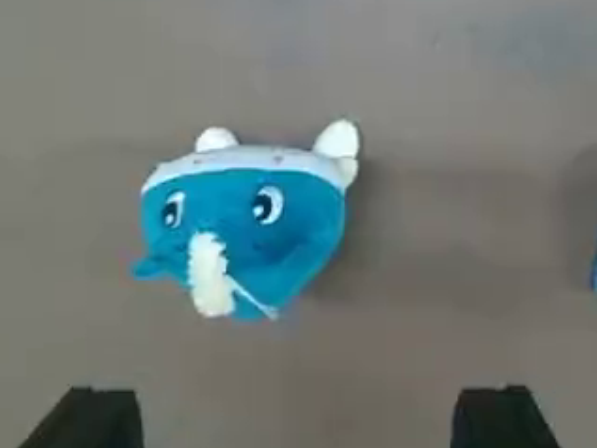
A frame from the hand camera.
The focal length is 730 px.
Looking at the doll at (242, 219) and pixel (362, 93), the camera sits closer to the doll at (242, 219).
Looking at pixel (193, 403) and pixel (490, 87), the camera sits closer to pixel (490, 87).
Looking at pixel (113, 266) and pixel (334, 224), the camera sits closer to pixel (334, 224).
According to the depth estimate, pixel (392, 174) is 62 centimeters from the camera.
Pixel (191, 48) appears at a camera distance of 61 centimeters.
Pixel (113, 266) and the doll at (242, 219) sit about 26 centimeters from each other.
